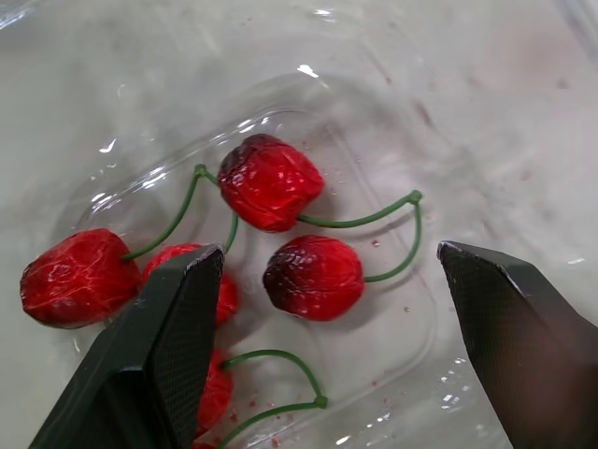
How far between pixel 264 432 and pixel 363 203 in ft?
0.307

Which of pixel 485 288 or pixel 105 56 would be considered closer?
pixel 485 288

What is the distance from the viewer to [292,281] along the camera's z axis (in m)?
0.125

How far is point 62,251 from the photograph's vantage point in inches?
4.82

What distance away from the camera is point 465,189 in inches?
5.37

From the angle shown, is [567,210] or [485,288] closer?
[485,288]

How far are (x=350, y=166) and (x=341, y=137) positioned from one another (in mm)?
12

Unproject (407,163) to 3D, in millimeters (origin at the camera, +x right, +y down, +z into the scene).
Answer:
(41, -25, 140)

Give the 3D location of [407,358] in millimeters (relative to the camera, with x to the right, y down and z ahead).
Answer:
(39, 48, 134)

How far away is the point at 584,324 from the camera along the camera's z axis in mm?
63

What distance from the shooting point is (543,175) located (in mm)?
135

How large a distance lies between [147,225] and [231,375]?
0.067 m

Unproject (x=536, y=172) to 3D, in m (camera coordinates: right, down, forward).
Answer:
(0.088, -0.020, 0.135)

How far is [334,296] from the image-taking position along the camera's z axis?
125mm

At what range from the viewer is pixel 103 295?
12.2 cm

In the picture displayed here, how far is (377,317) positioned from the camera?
137mm

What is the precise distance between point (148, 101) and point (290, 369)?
12.2 cm

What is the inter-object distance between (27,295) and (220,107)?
0.313 ft

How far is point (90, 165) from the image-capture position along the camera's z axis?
0.484ft

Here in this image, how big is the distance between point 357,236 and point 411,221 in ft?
0.070

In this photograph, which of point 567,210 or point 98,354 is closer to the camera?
point 98,354
